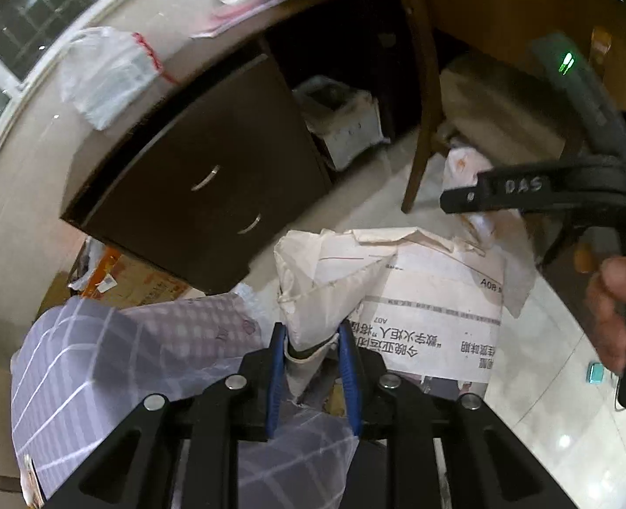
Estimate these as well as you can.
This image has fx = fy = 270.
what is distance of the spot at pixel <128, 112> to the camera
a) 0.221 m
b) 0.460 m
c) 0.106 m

b

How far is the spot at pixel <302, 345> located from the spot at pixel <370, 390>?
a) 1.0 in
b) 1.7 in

b

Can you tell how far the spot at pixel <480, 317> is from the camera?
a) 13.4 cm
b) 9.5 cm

a

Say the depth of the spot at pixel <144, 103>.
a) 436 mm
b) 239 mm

a

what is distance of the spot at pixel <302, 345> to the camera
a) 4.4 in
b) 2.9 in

a

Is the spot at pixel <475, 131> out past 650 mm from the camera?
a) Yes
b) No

b

